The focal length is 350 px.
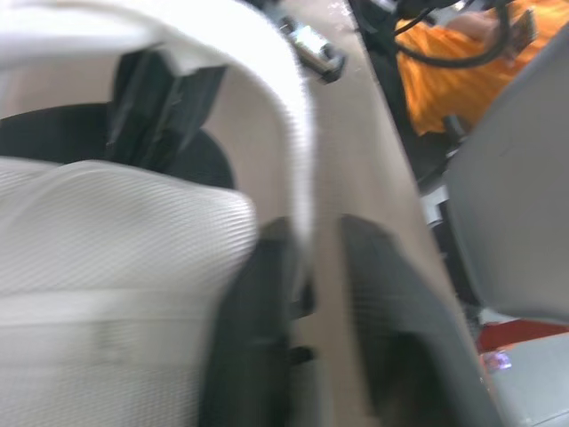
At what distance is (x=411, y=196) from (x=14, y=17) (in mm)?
230

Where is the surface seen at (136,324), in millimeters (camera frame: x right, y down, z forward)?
(-34, 25, 78)

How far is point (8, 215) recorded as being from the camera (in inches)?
3.13

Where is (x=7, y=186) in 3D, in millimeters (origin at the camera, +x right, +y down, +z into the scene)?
(-68, -6, 84)

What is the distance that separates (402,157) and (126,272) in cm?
23.2

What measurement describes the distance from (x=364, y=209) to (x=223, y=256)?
0.138 metres

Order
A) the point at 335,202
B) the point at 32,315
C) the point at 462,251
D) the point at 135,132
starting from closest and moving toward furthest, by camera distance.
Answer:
the point at 32,315
the point at 135,132
the point at 335,202
the point at 462,251

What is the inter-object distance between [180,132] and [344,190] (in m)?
0.125

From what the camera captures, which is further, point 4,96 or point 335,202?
point 335,202

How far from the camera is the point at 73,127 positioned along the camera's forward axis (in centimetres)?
10.9

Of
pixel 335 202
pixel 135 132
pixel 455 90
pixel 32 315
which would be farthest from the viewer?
pixel 455 90

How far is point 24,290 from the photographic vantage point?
2.96 inches

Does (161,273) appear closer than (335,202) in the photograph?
Yes

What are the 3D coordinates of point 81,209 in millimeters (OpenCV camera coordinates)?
(-51, 0, 86)

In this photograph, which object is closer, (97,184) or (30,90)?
(97,184)

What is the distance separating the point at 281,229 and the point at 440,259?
7.12 inches

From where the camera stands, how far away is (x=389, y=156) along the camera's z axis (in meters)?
0.261

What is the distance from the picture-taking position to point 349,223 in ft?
0.279

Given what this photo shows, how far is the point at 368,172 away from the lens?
0.773 feet

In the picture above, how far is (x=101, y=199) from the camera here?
3.47 inches

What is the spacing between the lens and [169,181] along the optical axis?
95 mm

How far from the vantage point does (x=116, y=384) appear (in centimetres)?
7.3

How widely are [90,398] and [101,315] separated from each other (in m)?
0.017
